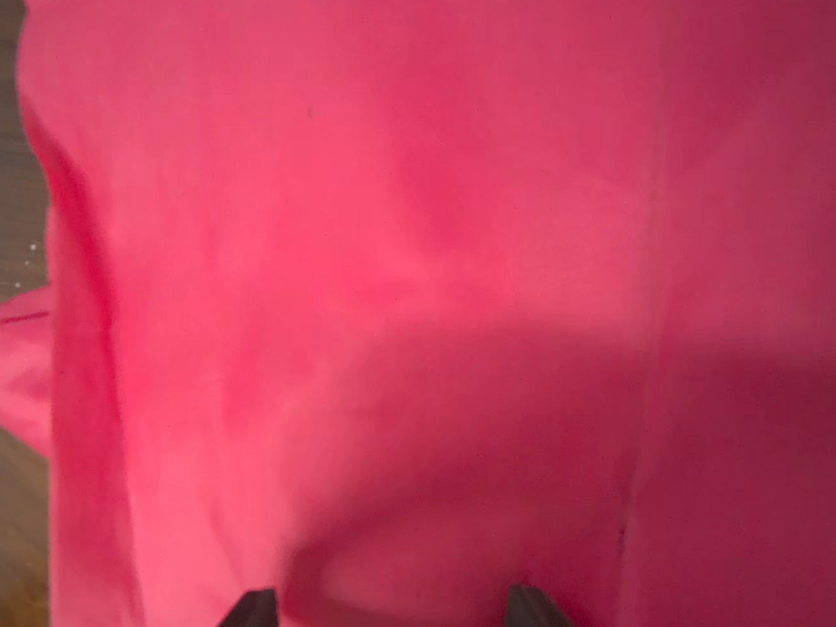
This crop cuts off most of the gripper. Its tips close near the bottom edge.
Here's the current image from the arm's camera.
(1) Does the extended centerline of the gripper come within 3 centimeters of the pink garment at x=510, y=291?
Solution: No.
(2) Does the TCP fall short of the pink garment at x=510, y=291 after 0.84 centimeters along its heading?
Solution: Yes.
